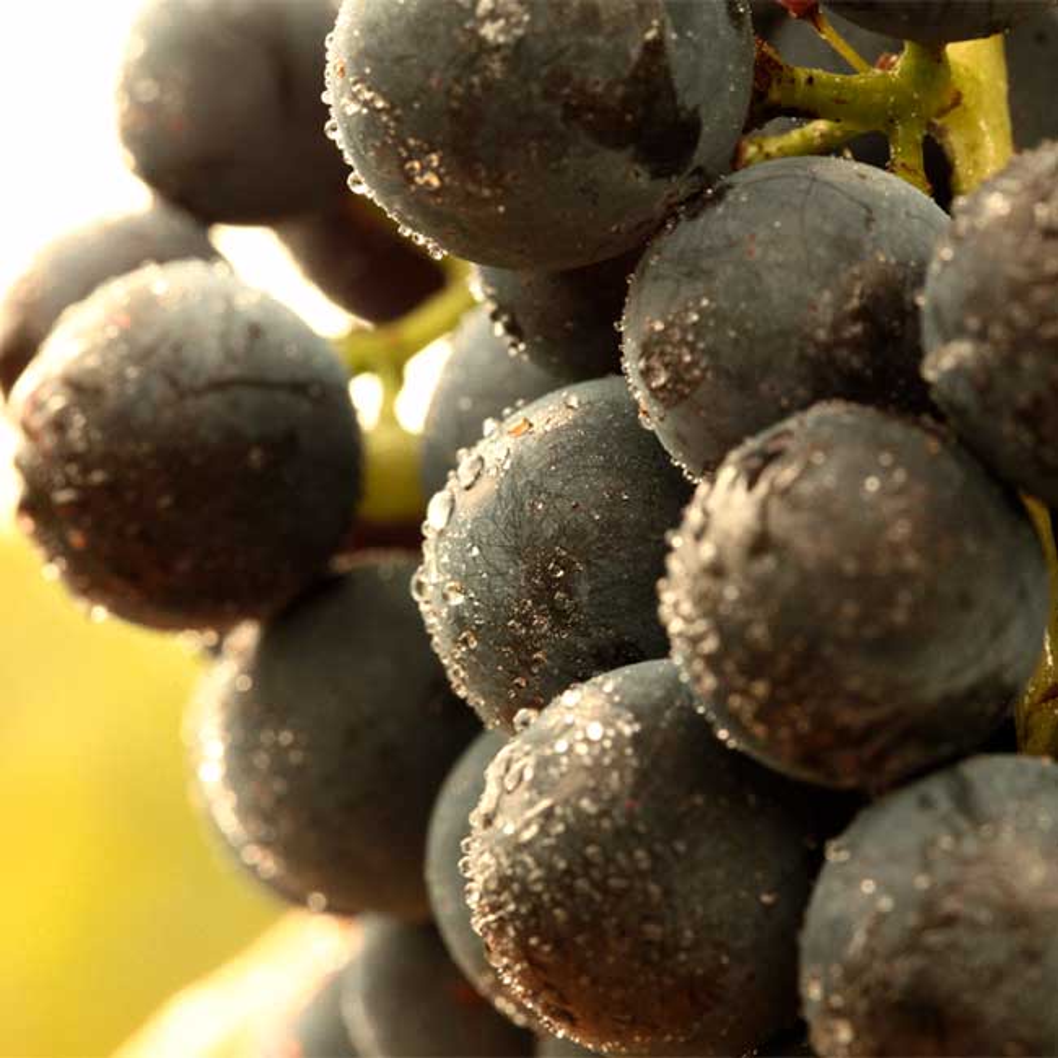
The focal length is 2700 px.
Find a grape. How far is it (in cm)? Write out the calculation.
Pixel: (853, 598)
Endpoints: (690, 503), (1019, 689)
Apparent span = √((1019 - 690)² + (689 - 503)²) = 378 px
True span ≈ 1.6 cm
Distance from the camera = focal length · true span / apparent span = 2700 · 1.6 / 378 = 11.4 cm
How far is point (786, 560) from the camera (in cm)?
11.3
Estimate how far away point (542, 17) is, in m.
0.125
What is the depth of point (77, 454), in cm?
15.7
